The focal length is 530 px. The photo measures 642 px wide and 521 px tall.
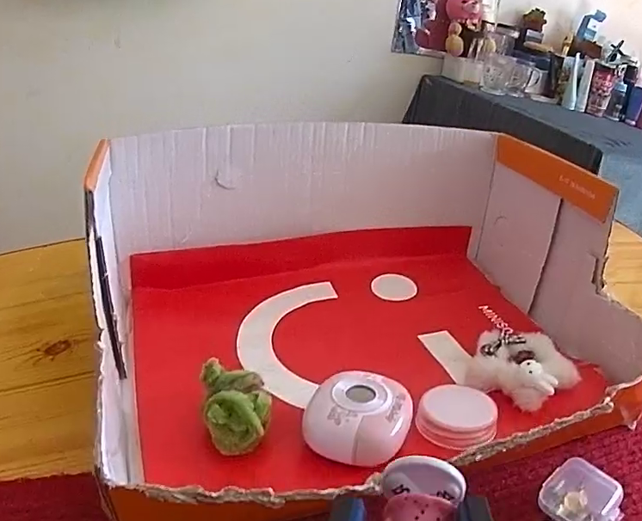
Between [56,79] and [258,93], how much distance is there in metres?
0.497

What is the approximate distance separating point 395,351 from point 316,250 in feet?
0.342

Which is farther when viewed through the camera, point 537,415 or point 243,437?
point 537,415

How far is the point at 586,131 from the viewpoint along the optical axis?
0.955 metres

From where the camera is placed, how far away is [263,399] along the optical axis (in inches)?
8.90

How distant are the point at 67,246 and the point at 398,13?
111.4cm

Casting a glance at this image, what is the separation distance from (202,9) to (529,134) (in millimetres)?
779

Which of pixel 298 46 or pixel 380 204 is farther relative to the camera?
pixel 298 46

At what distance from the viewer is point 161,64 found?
1.154 m

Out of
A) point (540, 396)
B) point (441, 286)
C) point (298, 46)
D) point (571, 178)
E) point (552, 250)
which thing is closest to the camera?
point (540, 396)

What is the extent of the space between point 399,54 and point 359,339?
46.53 inches

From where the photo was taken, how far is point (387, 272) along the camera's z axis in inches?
15.14

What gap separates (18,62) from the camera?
102.3 cm

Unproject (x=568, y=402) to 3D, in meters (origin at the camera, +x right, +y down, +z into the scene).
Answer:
(0.132, 0.073, 0.252)

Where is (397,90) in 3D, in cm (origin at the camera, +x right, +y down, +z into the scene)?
(18.7, -46.4, 136.6)

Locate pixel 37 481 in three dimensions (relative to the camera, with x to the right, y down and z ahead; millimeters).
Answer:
(-137, 92, 205)

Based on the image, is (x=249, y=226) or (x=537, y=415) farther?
(x=249, y=226)

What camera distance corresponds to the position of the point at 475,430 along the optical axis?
0.737ft

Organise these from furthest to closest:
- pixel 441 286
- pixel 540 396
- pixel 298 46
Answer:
1. pixel 298 46
2. pixel 441 286
3. pixel 540 396

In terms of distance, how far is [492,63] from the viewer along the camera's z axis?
124.5 centimetres

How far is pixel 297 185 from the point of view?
35.9 cm

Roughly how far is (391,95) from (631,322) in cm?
120.7

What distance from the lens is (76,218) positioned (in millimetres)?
1245
